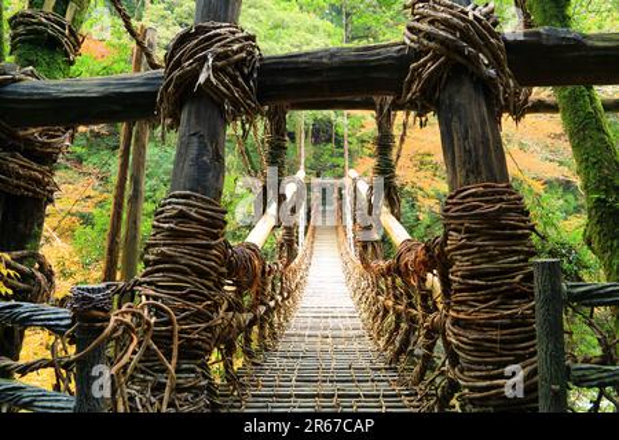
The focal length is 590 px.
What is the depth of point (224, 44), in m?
3.53
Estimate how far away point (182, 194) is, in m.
3.46
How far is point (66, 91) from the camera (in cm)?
387.3
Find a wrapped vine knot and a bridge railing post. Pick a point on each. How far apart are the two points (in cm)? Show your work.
Wrapped vine knot: at (490, 293), depth: about 315.3 cm
Bridge railing post: at (550, 336), depth: about 288.6 cm
Gap across the image: about 27.9 cm
Depth gap = 315.3 - 288.6 = 26.7 cm
Distance = sqrt(gap across the image^2 + depth gap^2) = sqrt(27.9^2 + 26.7^2) = 38.6 cm
